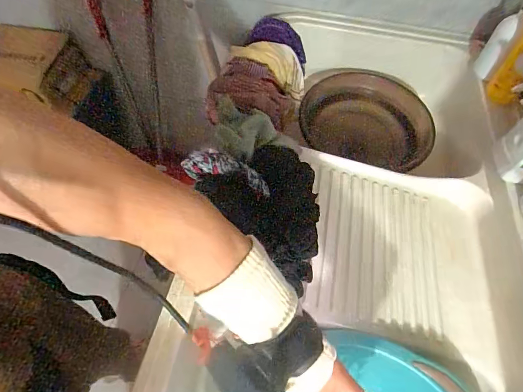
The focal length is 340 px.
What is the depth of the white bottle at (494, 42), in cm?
69.8
